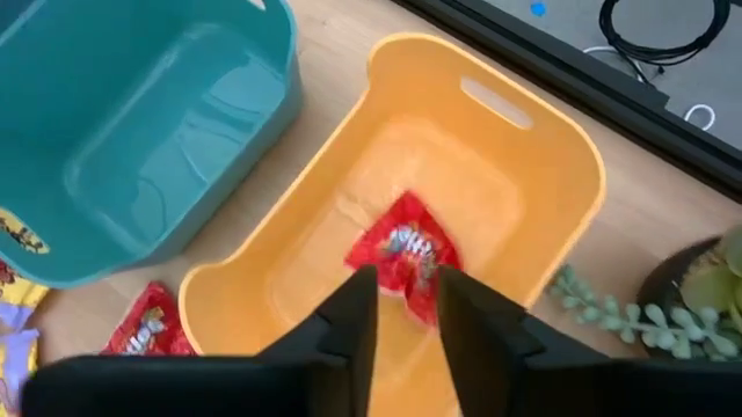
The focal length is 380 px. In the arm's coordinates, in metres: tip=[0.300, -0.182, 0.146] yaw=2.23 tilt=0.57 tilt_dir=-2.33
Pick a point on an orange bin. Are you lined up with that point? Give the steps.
Orange bin: at (503, 173)
Going straight down, the gripper lands at: (408, 282)
Offset right in the image ≈ 0.066 m
Offset up in the image ≈ 0.073 m
Image right, in the arm's axes = (cos(yaw), sin(yaw)) = (cos(2.23), sin(2.23)) = (-0.612, 0.790)
Image up, in the arm's axes = (-sin(yaw), cos(yaw)) = (-0.790, -0.612)
Move = offset right × image right + offset up × image up = 0.066 × (-0.612, 0.790) + 0.073 × (-0.790, -0.612) = (-0.098, 0.007) m
New position = tip + move = (0.300, -0.182) + (-0.098, 0.007) = (0.202, -0.175) m
Distance to move = √((-0.098)² + 0.007²) = 0.098 m
Lined up (within 0.02 m)? 0.098 ≥ 0.02, so no
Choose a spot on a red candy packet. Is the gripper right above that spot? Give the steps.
Red candy packet: at (406, 244)
Going straight down, the gripper lands at: (408, 282)
Offset right in the image ≈ -0.001 m
Offset up in the image ≈ 0.023 m
Image right, in the arm's axes = (cos(yaw), sin(yaw)) = (cos(2.23), sin(2.23)) = (-0.612, 0.790)
Image up, in the arm's axes = (-sin(yaw), cos(yaw)) = (-0.790, -0.612)
Move = offset right × image right + offset up × image up = -0.001 × (-0.612, 0.790) + 0.023 × (-0.790, -0.612) = (-0.018, -0.015) m
New position = tip + move = (0.300, -0.182) + (-0.018, -0.015) = (0.282, -0.197) m
Distance to move = √((-0.018)² + (-0.015)²) = 0.023 m
Lined up (within 0.02 m)? 0.023 ≥ 0.02, so no
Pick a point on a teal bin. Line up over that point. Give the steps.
Teal bin: at (151, 85)
Going straight down, the gripper lands at: (408, 282)
Offset right in the image ≈ -0.196 m
Offset up in the image ≈ 0.152 m
Image right, in the arm's axes = (cos(yaw), sin(yaw)) = (cos(2.23), sin(2.23)) = (-0.612, 0.790)
Image up, in the arm's axes = (-sin(yaw), cos(yaw)) = (-0.790, -0.612)
Move = offset right × image right + offset up × image up = -0.196 × (-0.612, 0.790) + 0.152 × (-0.790, -0.612) = (0.000, -0.248) m
New position = tip + move = (0.300, -0.182) + (0.000, -0.248) = (0.300, -0.430) m
Distance to move = √(0.000² + (-0.248)²) = 0.248 m
Lined up before the move (within 0.02 m)? 0.248 ≥ 0.02, so no
